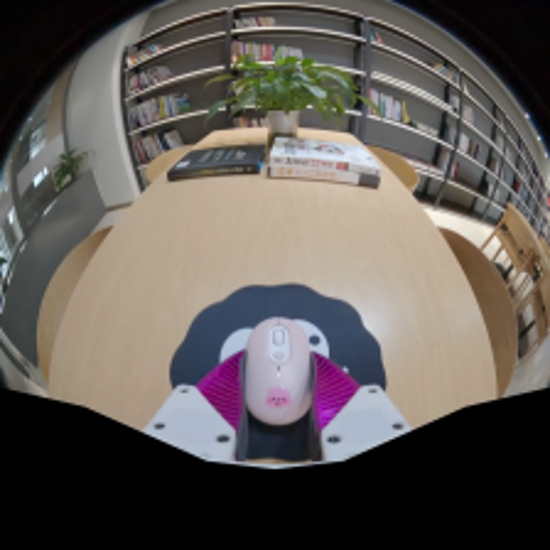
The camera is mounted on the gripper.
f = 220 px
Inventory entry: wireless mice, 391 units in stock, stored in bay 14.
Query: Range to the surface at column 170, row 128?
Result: I'd say 167.1 centimetres.
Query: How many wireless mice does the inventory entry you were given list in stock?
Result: 391 units
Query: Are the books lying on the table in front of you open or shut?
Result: The books on the table are shut.
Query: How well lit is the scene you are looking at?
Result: Brightly and fairly evenly lit
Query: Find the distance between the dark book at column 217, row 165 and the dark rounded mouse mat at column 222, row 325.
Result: Roughly 40.9 centimetres.
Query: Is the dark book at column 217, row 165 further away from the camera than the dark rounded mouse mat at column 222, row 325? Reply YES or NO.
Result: YES
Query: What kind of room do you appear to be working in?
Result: A library or reading room
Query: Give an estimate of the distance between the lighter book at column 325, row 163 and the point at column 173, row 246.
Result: Looks like 36.2 centimetres.
